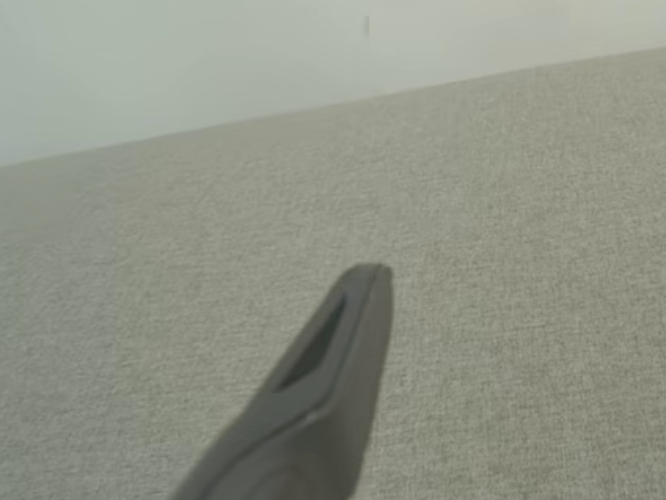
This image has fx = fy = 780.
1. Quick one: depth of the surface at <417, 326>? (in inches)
11.3 inches
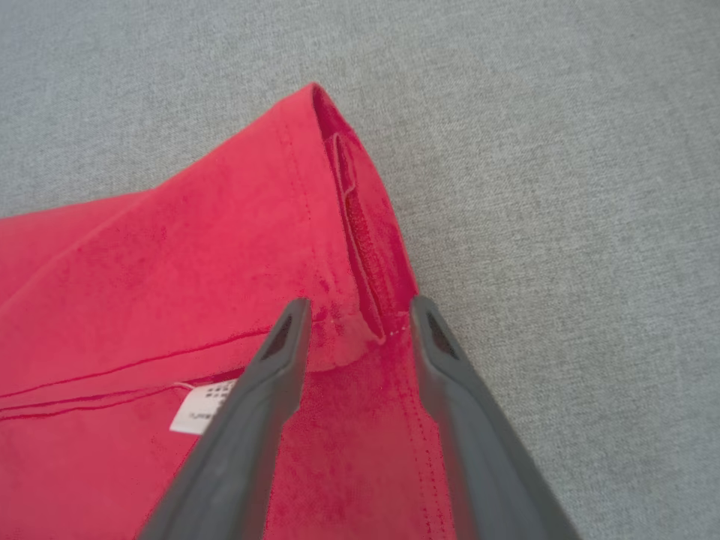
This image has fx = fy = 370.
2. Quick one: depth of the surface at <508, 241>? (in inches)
5.4 inches
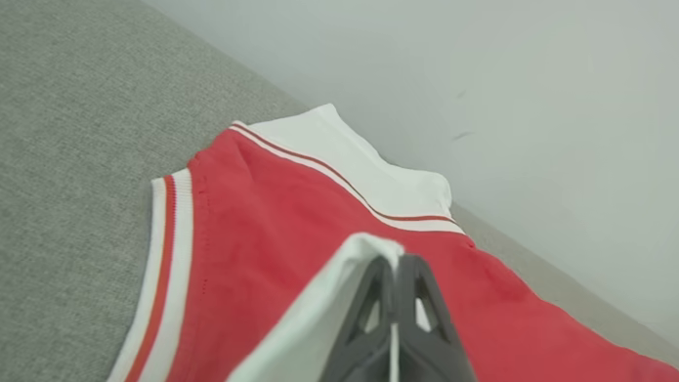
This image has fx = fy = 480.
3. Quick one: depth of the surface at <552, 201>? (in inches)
21.8 inches
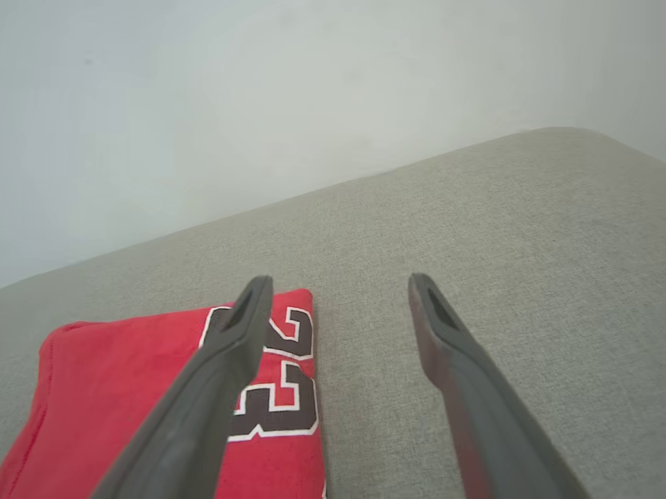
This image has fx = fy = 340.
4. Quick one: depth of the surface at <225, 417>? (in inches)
2.9 inches
